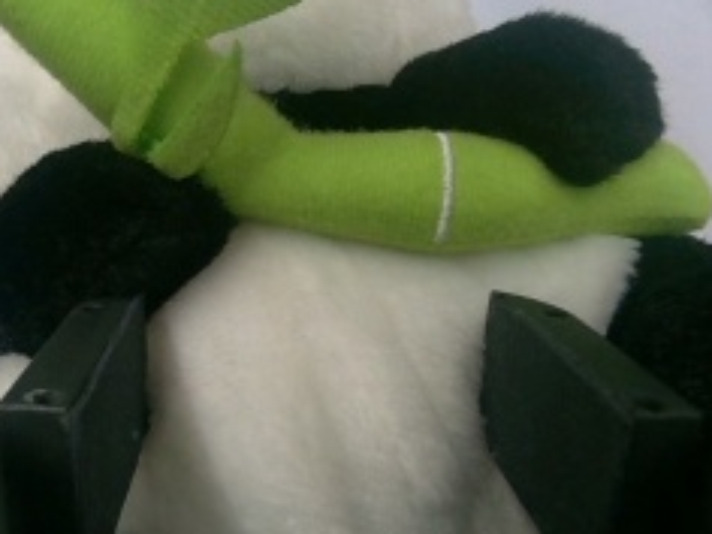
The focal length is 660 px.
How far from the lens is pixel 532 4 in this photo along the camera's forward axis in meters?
0.264

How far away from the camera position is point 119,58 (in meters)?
0.081

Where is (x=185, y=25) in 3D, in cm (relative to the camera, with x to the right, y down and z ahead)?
(-2.1, -3.0, 8.1)

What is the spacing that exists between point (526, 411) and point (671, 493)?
1.8 cm

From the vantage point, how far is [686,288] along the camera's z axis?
0.088 metres

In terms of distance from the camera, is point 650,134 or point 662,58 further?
point 662,58

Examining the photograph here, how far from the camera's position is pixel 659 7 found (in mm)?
268

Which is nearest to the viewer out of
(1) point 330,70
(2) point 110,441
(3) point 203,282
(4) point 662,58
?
(2) point 110,441

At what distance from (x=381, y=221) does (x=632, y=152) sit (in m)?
0.039

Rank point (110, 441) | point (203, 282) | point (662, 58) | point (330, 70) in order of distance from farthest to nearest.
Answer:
point (662, 58) > point (330, 70) > point (203, 282) > point (110, 441)

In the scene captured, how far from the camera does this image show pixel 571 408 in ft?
0.238

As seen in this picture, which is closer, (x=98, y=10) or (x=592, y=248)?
(x=98, y=10)

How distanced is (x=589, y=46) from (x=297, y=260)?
58 millimetres

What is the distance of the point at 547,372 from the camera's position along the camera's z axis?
7.7cm

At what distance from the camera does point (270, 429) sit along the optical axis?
0.089 m

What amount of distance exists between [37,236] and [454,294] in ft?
0.201

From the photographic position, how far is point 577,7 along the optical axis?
264 millimetres

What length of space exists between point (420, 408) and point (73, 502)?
0.049 metres

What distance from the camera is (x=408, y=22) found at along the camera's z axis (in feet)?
0.452

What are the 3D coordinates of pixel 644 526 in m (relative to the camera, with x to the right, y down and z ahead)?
(0.027, 0.025, 0.067)

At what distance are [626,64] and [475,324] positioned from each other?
0.161 ft

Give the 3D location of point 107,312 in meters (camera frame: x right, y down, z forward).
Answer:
(-0.032, 0.006, 0.080)

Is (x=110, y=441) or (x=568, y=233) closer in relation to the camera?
(x=110, y=441)
